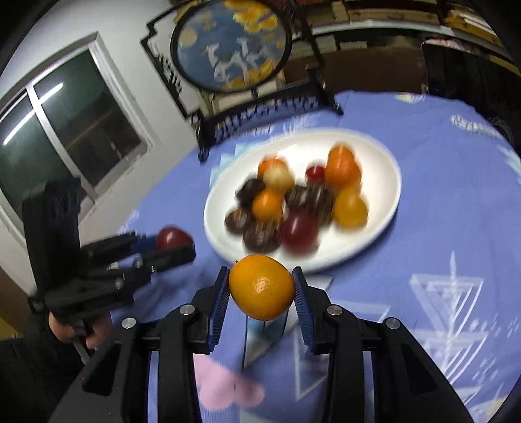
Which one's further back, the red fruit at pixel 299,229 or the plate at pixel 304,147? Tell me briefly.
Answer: I'd go with the plate.
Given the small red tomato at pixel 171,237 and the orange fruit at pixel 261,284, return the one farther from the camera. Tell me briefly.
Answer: The small red tomato sits farther back.
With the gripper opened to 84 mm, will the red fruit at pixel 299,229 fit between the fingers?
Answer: yes
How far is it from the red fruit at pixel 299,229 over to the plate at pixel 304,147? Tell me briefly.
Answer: About 198 mm apart.
